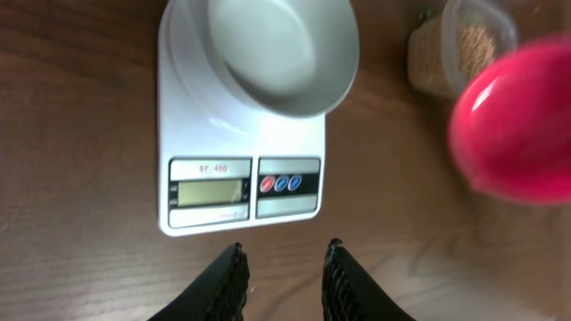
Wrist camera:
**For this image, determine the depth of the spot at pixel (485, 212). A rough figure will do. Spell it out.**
fifty-one centimetres

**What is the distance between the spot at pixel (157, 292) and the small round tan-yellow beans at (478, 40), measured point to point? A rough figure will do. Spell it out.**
forty-eight centimetres

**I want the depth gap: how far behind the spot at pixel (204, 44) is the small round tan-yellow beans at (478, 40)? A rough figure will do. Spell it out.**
twenty centimetres

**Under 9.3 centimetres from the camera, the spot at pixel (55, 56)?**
no

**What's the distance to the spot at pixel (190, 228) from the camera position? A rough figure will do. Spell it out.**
twenty-three centimetres

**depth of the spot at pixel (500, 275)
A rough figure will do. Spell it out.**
fifty-four centimetres

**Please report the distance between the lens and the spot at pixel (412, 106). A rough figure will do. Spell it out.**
forty centimetres

